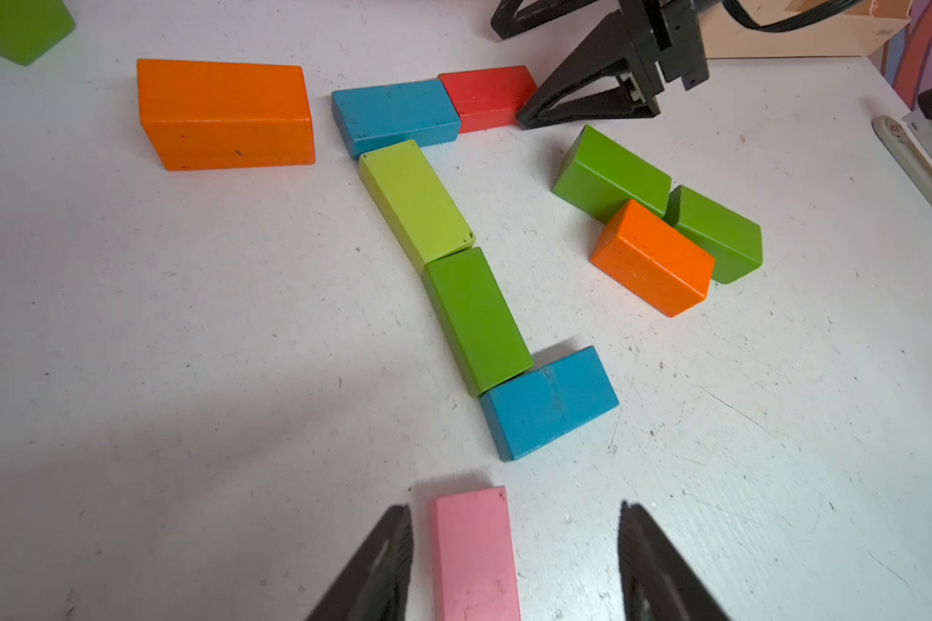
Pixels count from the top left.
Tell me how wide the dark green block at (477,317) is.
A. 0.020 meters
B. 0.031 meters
B. 0.031 meters

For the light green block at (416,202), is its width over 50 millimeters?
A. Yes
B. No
B. No

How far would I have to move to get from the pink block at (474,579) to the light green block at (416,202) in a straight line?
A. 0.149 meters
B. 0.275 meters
A. 0.149 meters

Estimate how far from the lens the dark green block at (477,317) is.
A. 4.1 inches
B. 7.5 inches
B. 7.5 inches

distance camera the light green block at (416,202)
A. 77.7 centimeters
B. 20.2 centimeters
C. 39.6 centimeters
B. 20.2 centimeters

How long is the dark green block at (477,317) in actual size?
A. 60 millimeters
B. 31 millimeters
A. 60 millimeters

